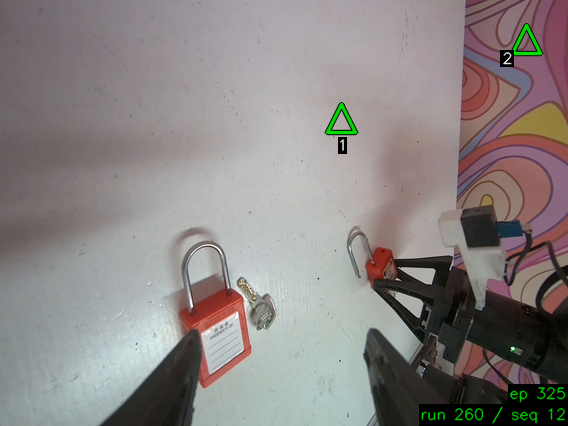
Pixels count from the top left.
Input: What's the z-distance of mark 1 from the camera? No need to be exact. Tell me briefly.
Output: Its depth is about 25 centimetres.
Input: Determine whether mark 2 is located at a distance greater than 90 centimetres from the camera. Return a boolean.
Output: false
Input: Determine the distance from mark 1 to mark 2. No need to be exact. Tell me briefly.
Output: About 56 centimetres apart.
